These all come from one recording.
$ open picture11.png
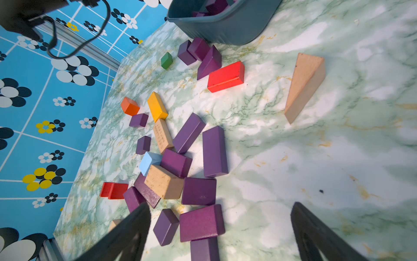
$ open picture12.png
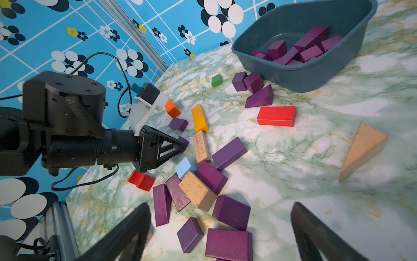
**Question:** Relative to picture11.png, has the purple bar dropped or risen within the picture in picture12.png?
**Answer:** dropped

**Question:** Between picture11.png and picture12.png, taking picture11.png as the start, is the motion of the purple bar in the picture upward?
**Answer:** no

